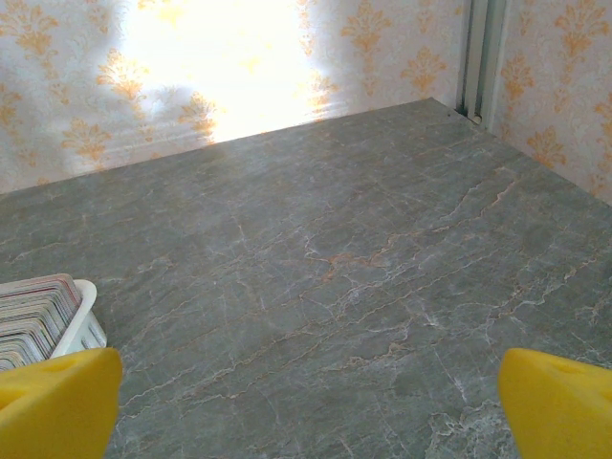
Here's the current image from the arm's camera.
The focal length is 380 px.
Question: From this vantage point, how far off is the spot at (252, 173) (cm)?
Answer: 39.4 centimetres

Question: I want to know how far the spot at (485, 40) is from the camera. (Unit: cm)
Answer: 44.2 centimetres

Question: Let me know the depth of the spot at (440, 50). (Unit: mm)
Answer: 467 millimetres

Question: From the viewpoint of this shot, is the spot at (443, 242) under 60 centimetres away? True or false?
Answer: True

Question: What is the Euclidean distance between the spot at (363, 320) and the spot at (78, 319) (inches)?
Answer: 6.2 inches

